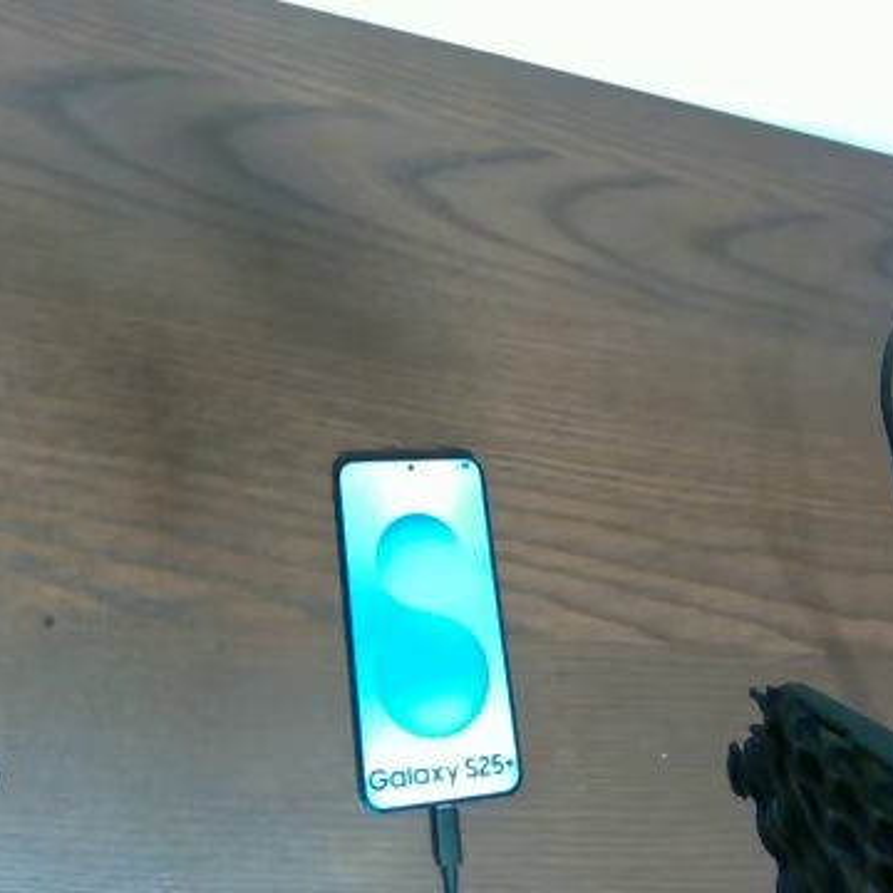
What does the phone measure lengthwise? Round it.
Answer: It measures roughly 16 centimeters.
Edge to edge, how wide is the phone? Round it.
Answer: Probably around 7 centimeters.
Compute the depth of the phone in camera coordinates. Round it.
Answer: Somewhere near 37 centimeters.
